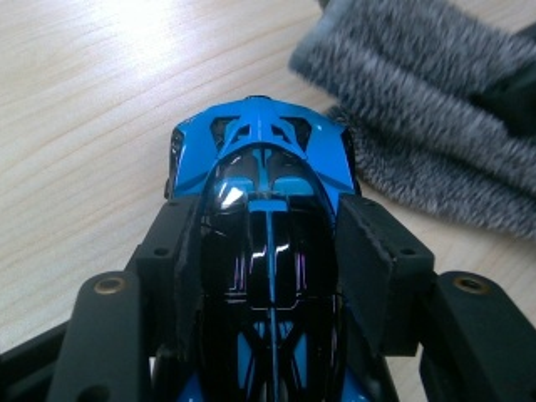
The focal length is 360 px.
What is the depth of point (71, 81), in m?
0.18
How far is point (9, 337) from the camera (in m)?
0.12
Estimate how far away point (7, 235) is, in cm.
13.8
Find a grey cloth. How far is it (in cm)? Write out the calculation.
Position in the image: (401, 56)
Opposite edges: (421, 208), (482, 25)
Apparent size = sqrt((482 - 421)**2 + (208 - 25)**2) = 193 px
True size ~ 6.6 cm
Distance from the camera = focal length * true size / apparent size = 360 * 6.6 / 193 = 12.3 cm
